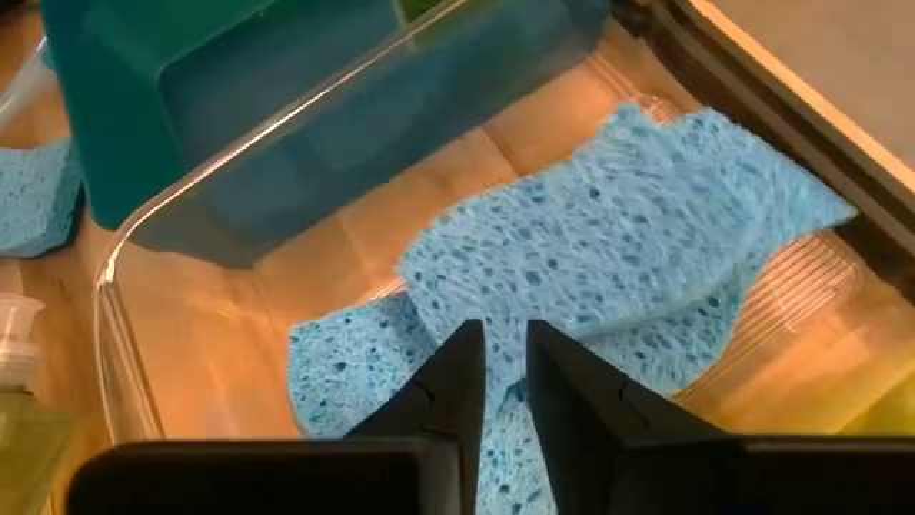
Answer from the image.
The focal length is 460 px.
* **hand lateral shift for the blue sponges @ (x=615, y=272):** Right by 38 mm
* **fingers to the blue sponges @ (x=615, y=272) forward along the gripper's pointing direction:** 42 mm
